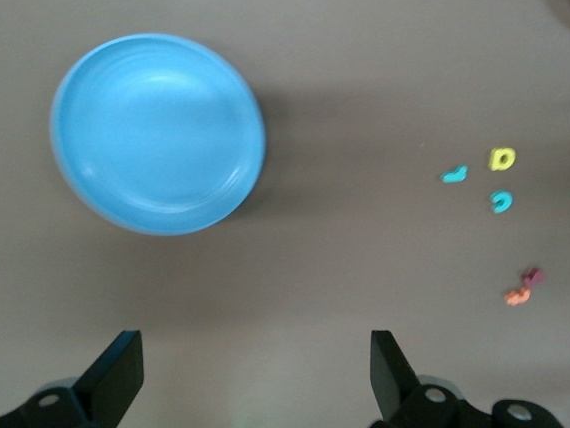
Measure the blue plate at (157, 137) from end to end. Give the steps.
Physical size ~ 19.7 cm
Endpoints: (51, 134), (263, 134)
Size in pixels = 263 - 51 = 212 px
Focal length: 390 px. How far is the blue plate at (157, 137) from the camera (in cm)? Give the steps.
Depth = focal length * physical size / size in pixels = 390 * 19.7 / 212 = 36.2 cm
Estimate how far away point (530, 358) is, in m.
0.564
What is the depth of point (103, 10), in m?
0.343
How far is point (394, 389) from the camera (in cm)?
11.6
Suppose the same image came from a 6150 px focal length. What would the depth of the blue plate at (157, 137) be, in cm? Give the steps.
Depth = focal length * physical size / size in pixels = 6150 * 19.7 / 212 = 571.5 cm
